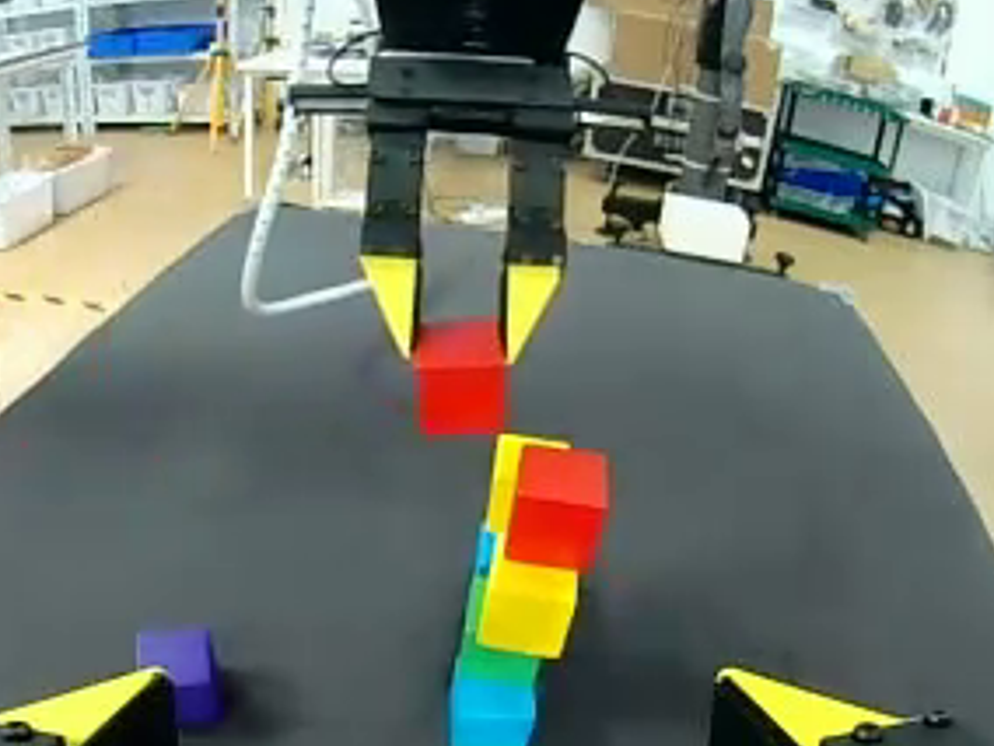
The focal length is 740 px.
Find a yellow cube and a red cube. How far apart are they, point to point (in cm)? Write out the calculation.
Yellow cube: pixel (530, 607), depth ≈ 24.4 cm
Red cube: pixel (460, 358), depth ≈ 25.3 cm
Difference across the image ≈ 8.7 cm
Depth difference = 25.3 − 24.4 = 0.9 cm
Straight-line distance = √(difference across the image² + depth difference²) = √(8.7² + 0.9²) = 8.7 cm
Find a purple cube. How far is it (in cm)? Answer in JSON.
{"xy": [162, 649], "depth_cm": 27.1}
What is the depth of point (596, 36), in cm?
372.1
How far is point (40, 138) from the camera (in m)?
3.94
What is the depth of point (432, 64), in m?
0.25
